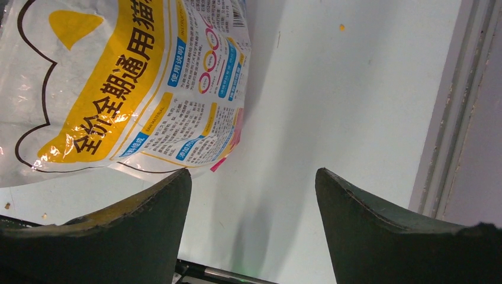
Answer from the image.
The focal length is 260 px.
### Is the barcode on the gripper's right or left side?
left

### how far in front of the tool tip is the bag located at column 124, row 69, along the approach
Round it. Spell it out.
five centimetres

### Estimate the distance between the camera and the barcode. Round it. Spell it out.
twenty-seven centimetres

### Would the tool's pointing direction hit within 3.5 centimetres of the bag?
no

